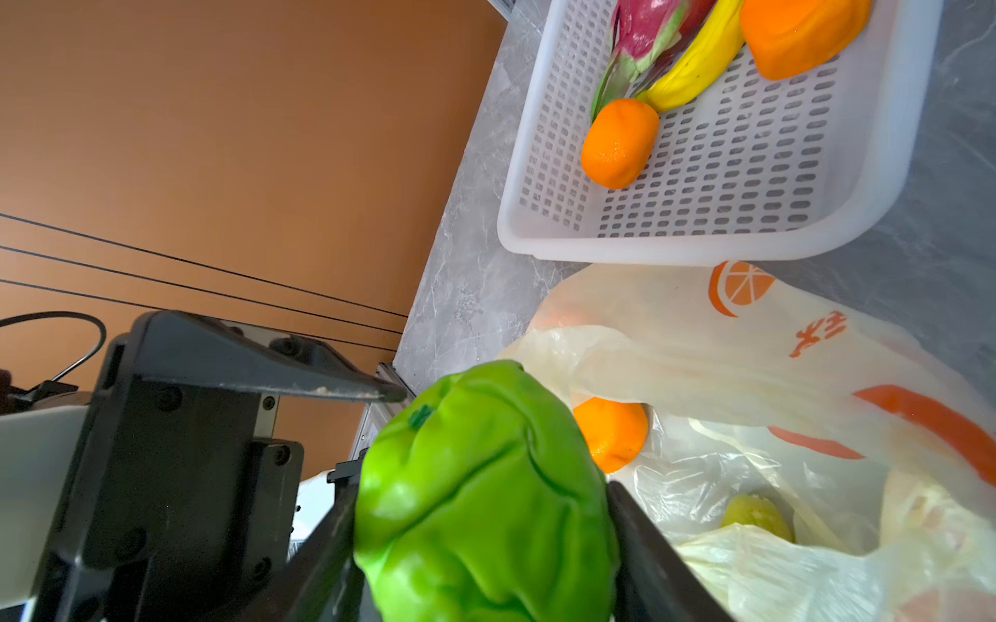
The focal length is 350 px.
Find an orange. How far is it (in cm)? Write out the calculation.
Position in the image: (620, 139)
Edge pixels: (589, 130), (650, 155)
Size in pixels = √((650 - 589)² + (155 - 130)²) = 66 px
Actual size ≈ 5.9 cm
Distance = focal length · actual size / size in pixels = 350 · 5.9 / 66 = 31.3 cm
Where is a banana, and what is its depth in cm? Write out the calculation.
Position in the image: (717, 44)
Edge pixels: (688, 48), (720, 75)
Size in pixels = √((720 - 688)² + (75 - 48)²) = 42 px
Actual size ≈ 3.6 cm
Distance = focal length · actual size / size in pixels = 350 · 3.6 / 42 = 30.0 cm
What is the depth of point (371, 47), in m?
0.568
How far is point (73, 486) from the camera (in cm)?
10.4
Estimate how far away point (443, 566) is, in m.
0.068
